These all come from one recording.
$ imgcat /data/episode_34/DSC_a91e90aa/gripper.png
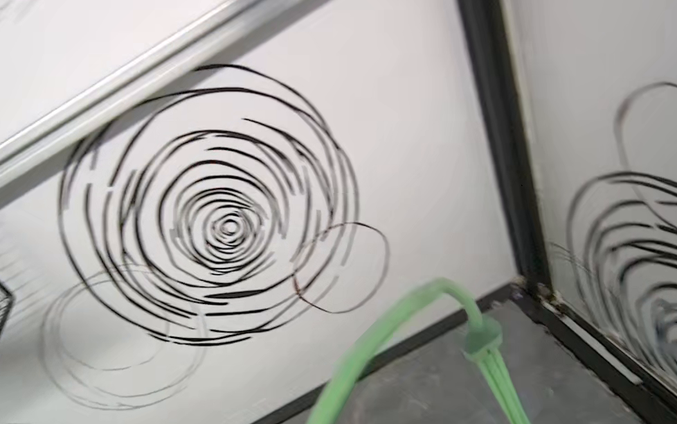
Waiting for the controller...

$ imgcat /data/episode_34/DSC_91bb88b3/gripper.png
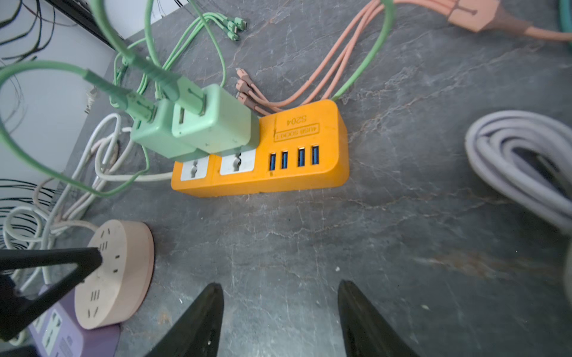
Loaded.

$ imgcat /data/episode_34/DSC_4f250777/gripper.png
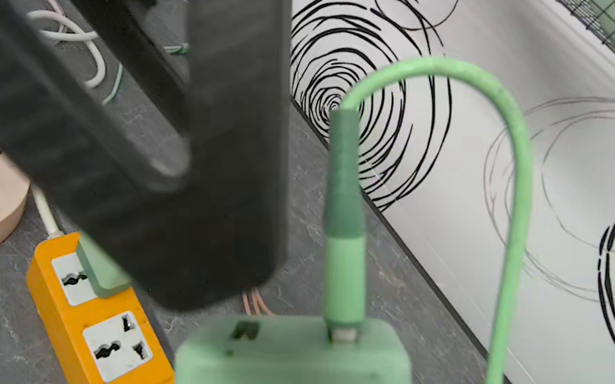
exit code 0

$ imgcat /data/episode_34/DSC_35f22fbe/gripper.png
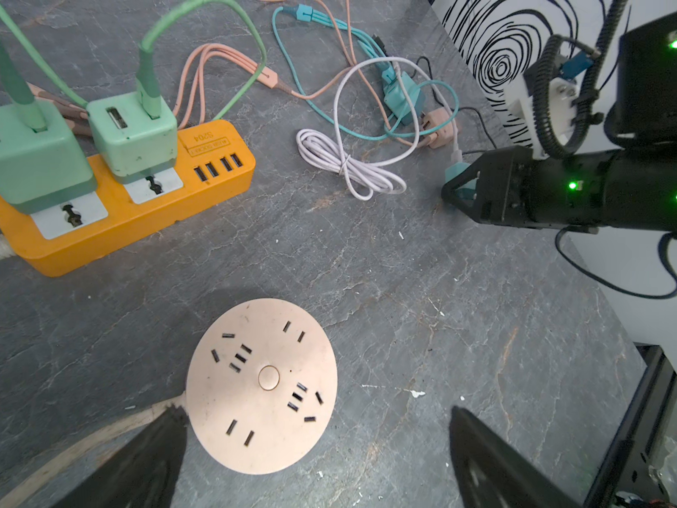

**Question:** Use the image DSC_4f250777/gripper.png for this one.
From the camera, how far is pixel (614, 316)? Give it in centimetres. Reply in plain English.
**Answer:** Pixel (614, 316) lies at roughly 50.0 cm from the camera.

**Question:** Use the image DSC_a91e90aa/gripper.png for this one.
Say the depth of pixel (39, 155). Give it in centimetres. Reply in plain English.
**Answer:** The camera sees pixel (39, 155) at a depth of 38.5 cm.

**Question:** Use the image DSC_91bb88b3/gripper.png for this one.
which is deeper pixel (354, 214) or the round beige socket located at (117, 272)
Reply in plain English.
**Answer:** Between the round beige socket located at (117, 272) and pixel (354, 214), the one that lies farther from the camera is the round beige socket located at (117, 272).

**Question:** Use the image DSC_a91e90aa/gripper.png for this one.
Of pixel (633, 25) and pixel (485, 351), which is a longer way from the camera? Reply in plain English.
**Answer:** Of pixel (633, 25) and pixel (485, 351), the more remote from the camera is pixel (633, 25).

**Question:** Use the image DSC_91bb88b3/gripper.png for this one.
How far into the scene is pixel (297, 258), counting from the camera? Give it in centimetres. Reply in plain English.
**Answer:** Along the camera's viewing axis, pixel (297, 258) is 14.4 cm out.

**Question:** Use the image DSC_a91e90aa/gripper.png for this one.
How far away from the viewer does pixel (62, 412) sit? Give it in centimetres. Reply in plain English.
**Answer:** Measured from the camera, pixel (62, 412) is 53.9 cm away.

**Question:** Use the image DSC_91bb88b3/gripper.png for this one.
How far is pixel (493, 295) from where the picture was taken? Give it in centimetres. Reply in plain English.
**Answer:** The estimated depth of pixel (493, 295) from the camera is 9.4 cm.

